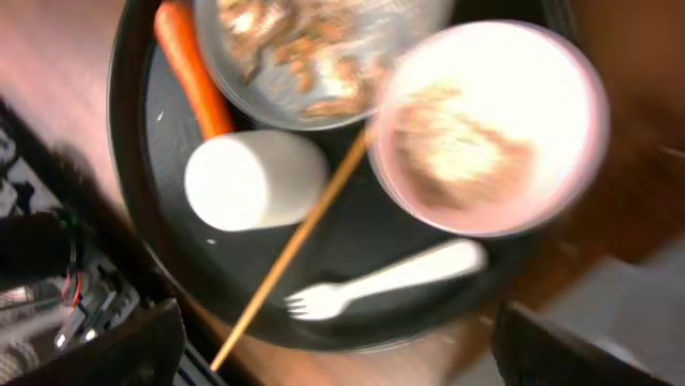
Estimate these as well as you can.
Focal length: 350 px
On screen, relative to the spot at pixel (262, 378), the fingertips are higher.
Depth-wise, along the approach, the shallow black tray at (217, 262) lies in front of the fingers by 18.9 cm.
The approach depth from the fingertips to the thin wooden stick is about 19.0 cm.
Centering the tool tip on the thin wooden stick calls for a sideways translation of 1.3 cm right.
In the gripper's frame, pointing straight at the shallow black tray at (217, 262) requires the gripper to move down.
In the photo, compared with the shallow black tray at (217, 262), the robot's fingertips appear lower.
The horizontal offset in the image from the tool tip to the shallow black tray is 11.2 cm left.
